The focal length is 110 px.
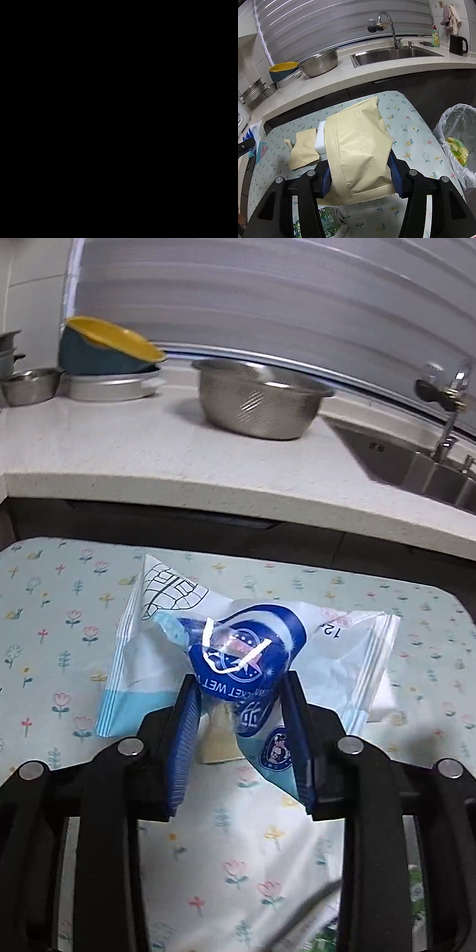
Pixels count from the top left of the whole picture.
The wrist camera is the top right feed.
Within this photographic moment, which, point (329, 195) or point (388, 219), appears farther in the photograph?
point (388, 219)

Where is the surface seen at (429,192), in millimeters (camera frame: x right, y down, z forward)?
(50, 52, 55)

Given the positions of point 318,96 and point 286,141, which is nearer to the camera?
point 286,141

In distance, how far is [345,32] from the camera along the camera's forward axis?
755 millimetres

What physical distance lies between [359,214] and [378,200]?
44 millimetres

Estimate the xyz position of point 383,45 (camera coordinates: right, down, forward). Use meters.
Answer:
(0.222, -0.635, 0.815)

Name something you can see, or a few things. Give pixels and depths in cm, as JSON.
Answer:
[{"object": "countertop", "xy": [343, 73], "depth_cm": 49.1}]

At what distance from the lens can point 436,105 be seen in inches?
23.34

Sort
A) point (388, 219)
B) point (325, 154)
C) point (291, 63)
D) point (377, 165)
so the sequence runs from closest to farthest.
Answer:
1. point (377, 165)
2. point (388, 219)
3. point (325, 154)
4. point (291, 63)

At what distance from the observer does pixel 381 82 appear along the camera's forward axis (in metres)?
0.461

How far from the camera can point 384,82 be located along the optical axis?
0.460m

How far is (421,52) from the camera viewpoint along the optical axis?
0.646 meters

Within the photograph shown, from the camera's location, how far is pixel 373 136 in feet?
0.319

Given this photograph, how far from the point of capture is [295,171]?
0.258 meters

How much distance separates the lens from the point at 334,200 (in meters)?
0.084

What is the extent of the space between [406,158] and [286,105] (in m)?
0.527

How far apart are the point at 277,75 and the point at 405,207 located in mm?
970

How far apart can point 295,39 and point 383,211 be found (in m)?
1.190
